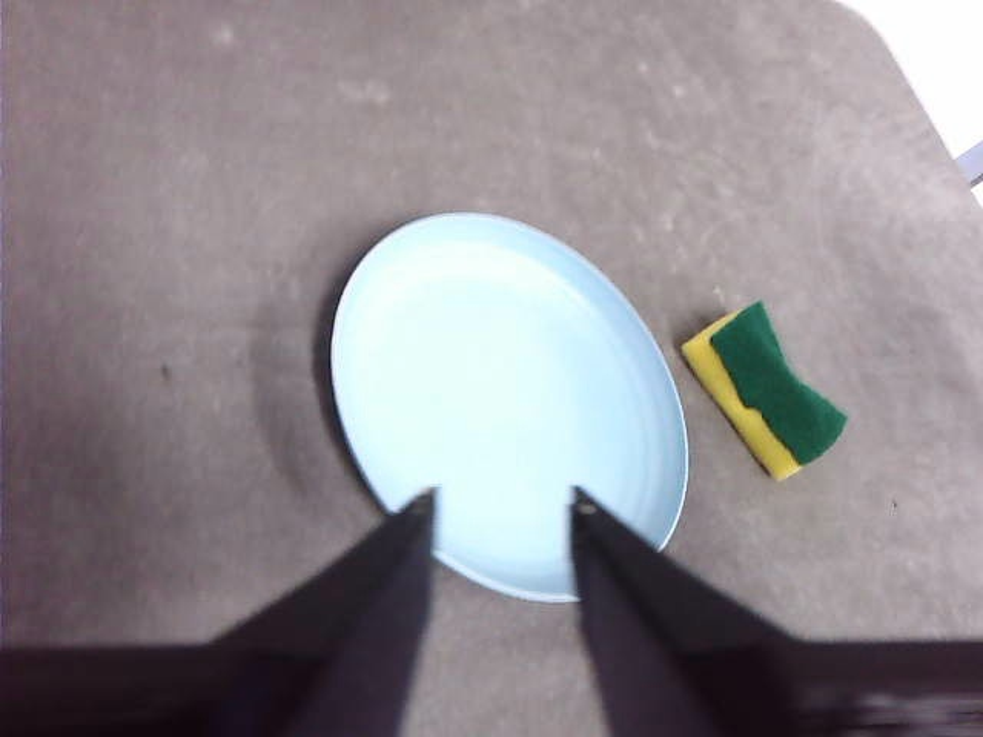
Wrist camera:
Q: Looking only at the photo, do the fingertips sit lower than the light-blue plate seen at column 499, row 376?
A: Yes.
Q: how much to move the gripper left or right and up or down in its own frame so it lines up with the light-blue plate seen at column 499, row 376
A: Left 0.2 cm, then down 5.8 cm.
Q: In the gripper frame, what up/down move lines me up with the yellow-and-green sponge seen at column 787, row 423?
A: Down 11.3 cm.
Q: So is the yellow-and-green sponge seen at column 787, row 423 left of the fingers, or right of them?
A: Right.
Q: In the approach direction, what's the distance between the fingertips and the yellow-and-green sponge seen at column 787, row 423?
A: Approximately 28.3 cm.
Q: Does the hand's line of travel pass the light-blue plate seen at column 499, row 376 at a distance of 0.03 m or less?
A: No.
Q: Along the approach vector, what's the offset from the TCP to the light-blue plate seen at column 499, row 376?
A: Approximately 22.2 cm.
